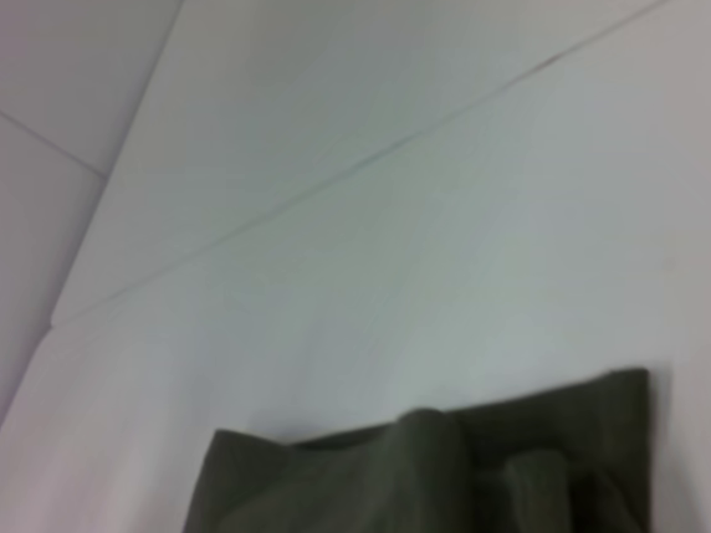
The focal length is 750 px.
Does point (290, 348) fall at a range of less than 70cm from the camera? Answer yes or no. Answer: Yes
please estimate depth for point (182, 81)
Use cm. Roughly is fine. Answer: The camera is 99cm from point (182, 81).
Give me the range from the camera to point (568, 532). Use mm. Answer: The camera is 249mm from point (568, 532).
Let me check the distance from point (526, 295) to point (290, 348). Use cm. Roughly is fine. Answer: Roughly 18cm in a straight line.
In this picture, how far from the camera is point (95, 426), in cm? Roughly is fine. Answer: About 66cm.
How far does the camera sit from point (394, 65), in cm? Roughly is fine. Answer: Point (394, 65) sits about 55cm away.
